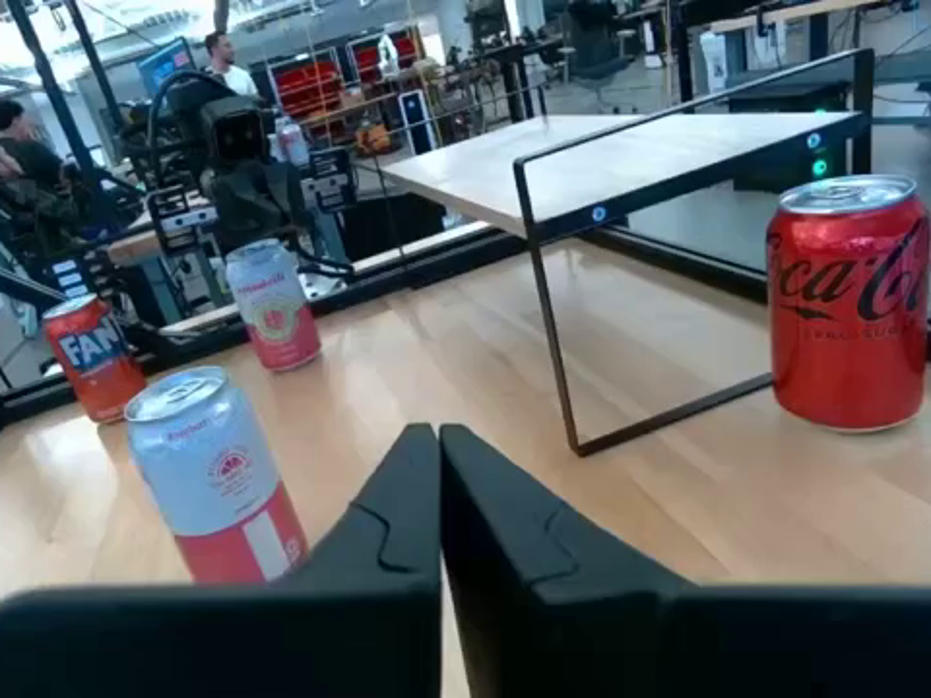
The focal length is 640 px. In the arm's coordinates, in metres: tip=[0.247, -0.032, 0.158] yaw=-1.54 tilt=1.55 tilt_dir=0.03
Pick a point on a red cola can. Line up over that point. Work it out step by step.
Red cola can: at (848, 229)
Where the gripper would land: below the image
Error right in the image ≈ 0.195 m
Error up in the image ≈ 0.187 m
Image right, in the arm's axes = (cos(yaw), sin(yaw)) = (cos(-1.54), sin(-1.54)) = (0.031, -1.000)
Image up, in the arm's axes = (-sin(yaw), cos(yaw)) = (1.000, 0.031)
Move = error right * image right + error up * image up = 0.195 * (0.031, -1.000) + 0.187 * (1.000, 0.031) = (0.193, -0.189) m
Target = tip + move = (0.247, -0.032) + (0.193, -0.189) = (0.440, -0.221) m
Distance to move = sqrt(0.193^2 + (-0.189)^2) = 0.270 m
Lined up before moving (within 0.02 m)? 0.270 >= 0.02, so no
